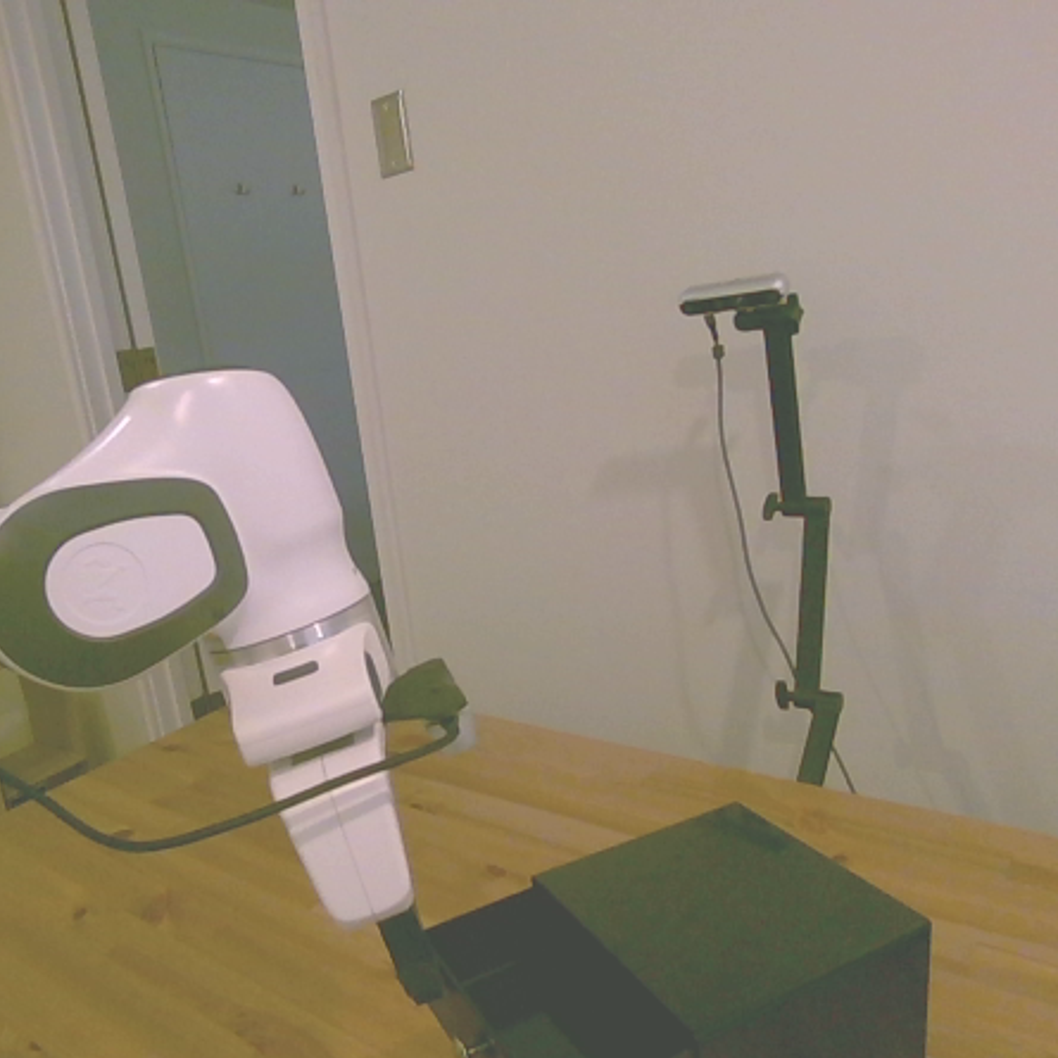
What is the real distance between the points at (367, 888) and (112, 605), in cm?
15.9
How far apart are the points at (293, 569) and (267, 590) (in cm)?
1.6
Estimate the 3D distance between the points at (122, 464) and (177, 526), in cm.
4.0
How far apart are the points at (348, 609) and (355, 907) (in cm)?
13.6
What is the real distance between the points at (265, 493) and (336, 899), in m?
0.182
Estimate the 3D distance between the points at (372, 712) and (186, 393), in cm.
16.7
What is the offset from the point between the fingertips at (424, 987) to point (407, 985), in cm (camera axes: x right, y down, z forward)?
-0.9, -0.6, -1.0
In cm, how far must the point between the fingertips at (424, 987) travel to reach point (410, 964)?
2.5
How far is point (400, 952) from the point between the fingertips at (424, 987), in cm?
3.4
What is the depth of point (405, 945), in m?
0.489
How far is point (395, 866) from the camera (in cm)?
39.4
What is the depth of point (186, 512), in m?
0.400
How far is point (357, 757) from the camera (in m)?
0.399
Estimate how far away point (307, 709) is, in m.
0.398
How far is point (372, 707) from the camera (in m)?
0.401
